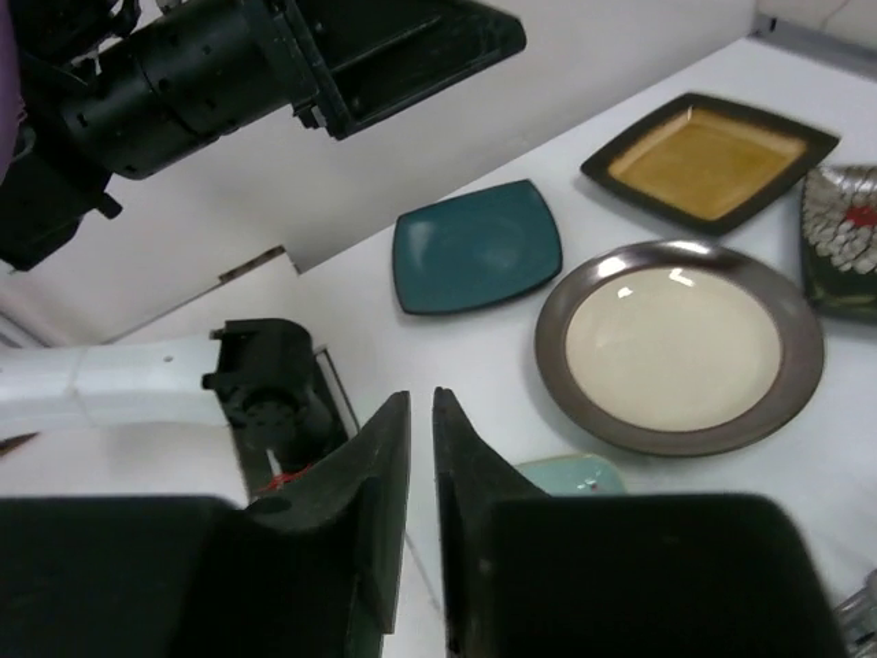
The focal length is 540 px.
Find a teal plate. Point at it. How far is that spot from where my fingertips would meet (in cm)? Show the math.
Where the fingertips would meet: at (422, 403), depth ≈ 14.9 cm
Teal plate: at (478, 247), depth ≈ 60.3 cm
Forward = object depth - fingertip depth = 60.3 - 14.9 = 45.4 cm
Right of the fingertips ≈ 4.7 cm
Down from the fingertips ≈ -11.4 cm
Straight-line distance = √(forward² + right² + down²) = √(45.4² + 4.7² + (-11.4)²) = 47.0 cm
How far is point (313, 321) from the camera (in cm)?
62.6
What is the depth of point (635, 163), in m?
0.63
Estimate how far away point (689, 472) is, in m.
0.40
